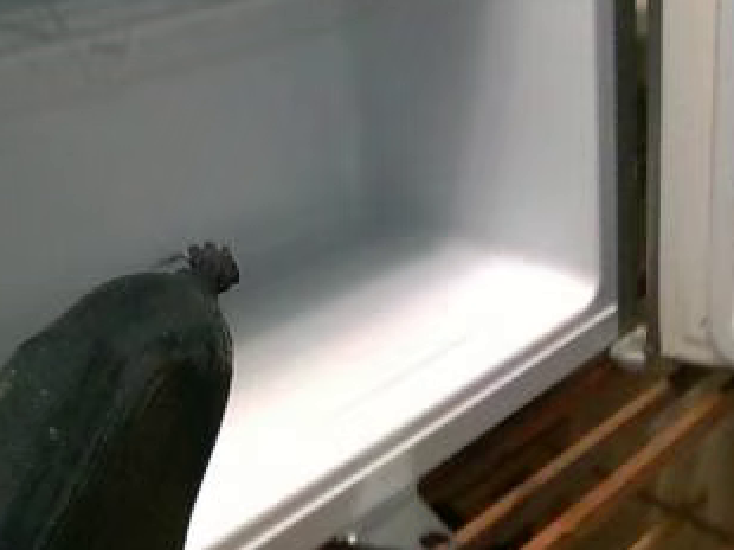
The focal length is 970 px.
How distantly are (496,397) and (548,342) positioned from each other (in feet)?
0.148

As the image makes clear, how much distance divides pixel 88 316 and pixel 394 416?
37.6 cm

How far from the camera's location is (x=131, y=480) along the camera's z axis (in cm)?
7.5

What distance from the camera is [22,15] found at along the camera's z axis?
44.7 cm

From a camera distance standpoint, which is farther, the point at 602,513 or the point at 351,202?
the point at 351,202

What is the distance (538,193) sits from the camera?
53.0 centimetres

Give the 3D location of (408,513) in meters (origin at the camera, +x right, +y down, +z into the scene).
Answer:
(0.020, 0.107, 0.444)

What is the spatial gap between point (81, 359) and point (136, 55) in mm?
468

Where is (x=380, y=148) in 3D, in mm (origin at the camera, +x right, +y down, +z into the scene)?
(9, -80, 609)

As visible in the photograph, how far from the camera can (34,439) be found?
0.227ft

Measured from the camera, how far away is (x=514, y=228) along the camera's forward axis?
0.552 metres

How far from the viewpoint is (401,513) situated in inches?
17.47

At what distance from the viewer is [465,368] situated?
0.480 metres

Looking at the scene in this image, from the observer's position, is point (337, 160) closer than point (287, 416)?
No

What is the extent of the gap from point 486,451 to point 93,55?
287 millimetres

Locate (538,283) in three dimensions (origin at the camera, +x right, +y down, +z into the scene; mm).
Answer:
(97, 5, 539)

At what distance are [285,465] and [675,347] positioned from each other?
0.199 meters

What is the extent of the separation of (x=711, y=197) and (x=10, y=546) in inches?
16.13

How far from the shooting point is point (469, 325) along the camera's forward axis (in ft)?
1.683

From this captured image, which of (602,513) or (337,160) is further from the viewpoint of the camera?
(337,160)

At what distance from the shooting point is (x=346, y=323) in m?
0.528
